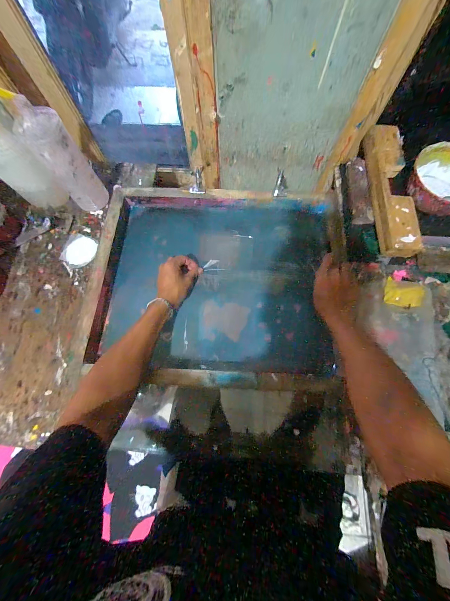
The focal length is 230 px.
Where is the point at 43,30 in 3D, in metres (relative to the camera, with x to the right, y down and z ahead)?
(-1.056, -1.574, 1.335)

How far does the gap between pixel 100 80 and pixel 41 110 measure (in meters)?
1.927

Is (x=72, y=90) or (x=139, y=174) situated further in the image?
(x=72, y=90)

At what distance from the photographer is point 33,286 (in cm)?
54.9

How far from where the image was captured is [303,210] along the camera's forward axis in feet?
1.824

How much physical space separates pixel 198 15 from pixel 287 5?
149 millimetres

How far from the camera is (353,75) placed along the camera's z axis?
0.446m

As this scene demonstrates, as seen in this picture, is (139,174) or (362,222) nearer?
(362,222)

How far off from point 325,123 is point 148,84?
2.219 metres

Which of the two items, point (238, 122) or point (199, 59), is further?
point (238, 122)

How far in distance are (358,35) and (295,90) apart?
117mm

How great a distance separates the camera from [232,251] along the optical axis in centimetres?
56.5

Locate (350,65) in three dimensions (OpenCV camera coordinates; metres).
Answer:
(0.238, -0.444, 0.434)

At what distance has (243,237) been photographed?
1.885ft

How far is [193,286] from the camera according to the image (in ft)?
1.727

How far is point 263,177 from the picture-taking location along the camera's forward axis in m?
0.681

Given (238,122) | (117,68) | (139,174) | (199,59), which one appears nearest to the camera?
(199,59)

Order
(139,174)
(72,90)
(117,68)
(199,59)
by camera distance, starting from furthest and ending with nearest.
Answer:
(117,68) → (72,90) → (139,174) → (199,59)

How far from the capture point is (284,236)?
561 millimetres

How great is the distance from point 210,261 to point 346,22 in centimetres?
47.2

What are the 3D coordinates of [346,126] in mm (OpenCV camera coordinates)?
(283, -405, 533)

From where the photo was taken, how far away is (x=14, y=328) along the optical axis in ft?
1.690

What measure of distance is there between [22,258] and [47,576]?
1.992ft
